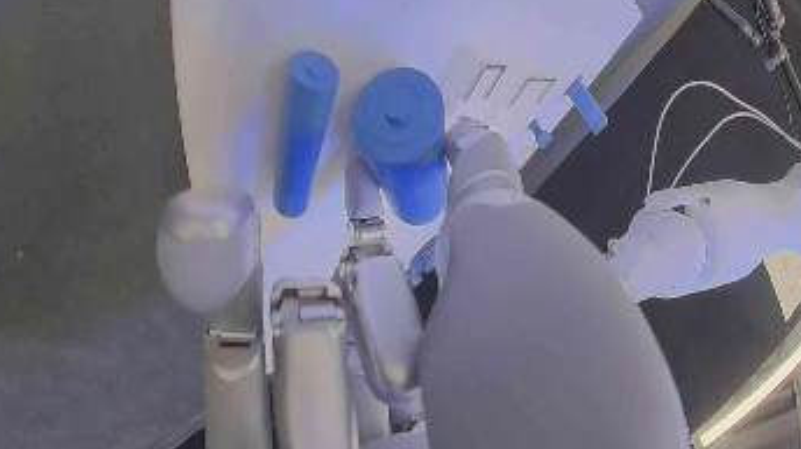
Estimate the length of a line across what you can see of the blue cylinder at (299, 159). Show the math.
Actual size ≈ 4.9 cm
Opposite edges: (290, 217), (317, 55)
Size in the image = √((317 − 290)² + (217 − 55)²) = 164 px
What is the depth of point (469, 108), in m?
0.146
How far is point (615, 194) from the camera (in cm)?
71.3
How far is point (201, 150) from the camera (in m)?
0.074
